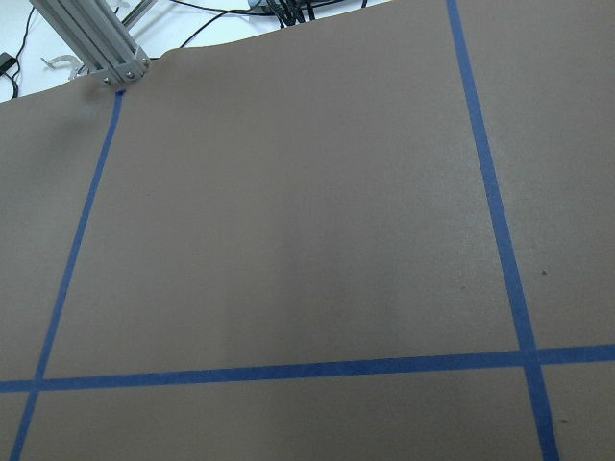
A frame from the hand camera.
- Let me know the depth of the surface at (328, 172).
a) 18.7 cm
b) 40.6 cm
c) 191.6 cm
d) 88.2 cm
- b
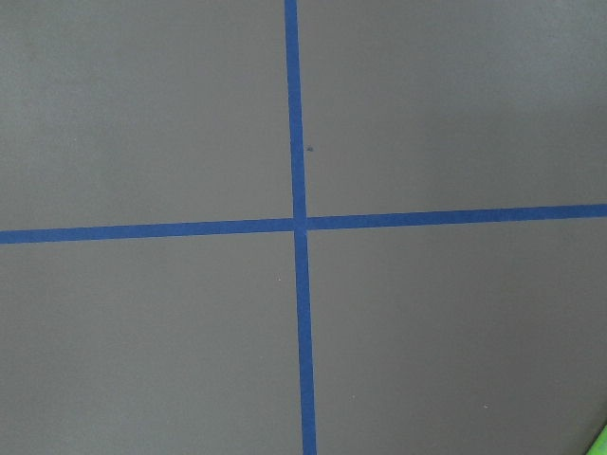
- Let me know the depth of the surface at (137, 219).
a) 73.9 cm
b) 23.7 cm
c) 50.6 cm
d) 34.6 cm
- d
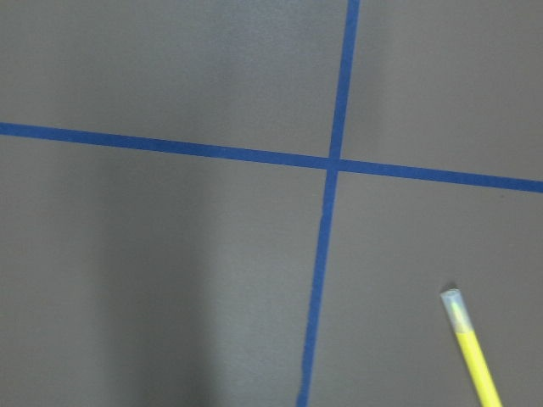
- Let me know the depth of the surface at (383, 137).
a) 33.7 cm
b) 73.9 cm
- a
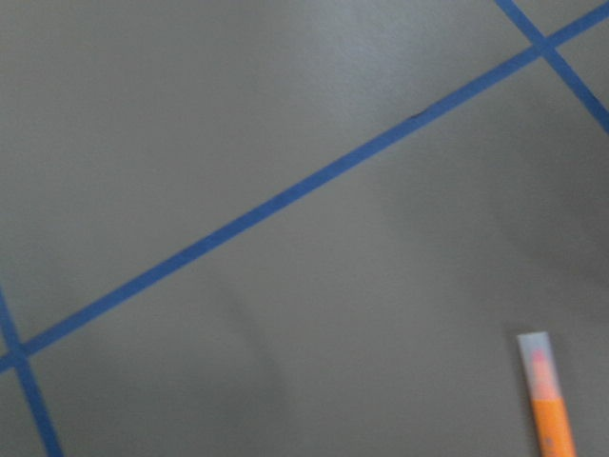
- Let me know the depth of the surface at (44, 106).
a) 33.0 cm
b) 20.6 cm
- a
